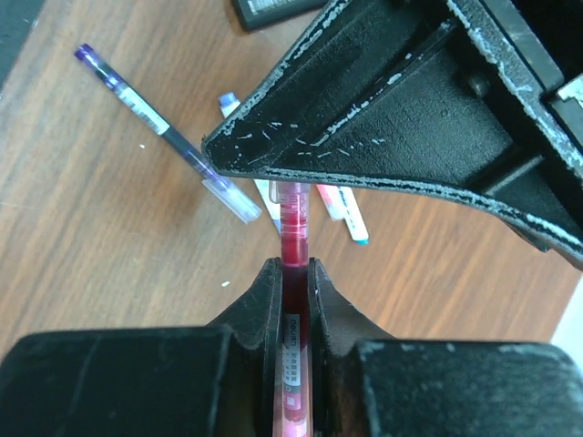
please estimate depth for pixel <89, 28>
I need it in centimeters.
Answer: 19.2 cm
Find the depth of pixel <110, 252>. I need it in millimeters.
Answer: 223 mm
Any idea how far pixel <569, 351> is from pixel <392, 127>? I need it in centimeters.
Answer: 61.4 cm
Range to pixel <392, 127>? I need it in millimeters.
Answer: 99 mm
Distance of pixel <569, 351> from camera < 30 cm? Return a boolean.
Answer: false
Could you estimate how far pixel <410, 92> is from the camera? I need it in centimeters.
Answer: 9.6 cm
